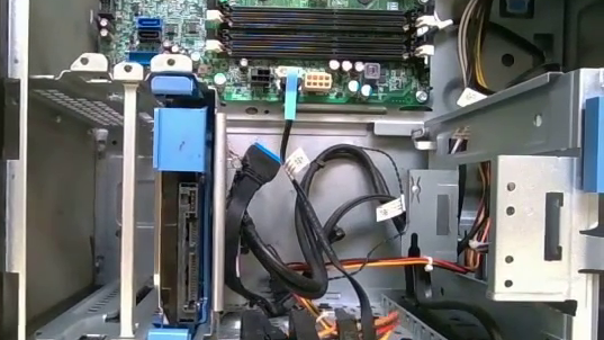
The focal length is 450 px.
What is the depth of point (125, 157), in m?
0.19
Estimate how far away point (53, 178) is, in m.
0.26
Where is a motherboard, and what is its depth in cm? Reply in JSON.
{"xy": [260, 5], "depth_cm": 32.6}
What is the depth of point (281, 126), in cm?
34.0
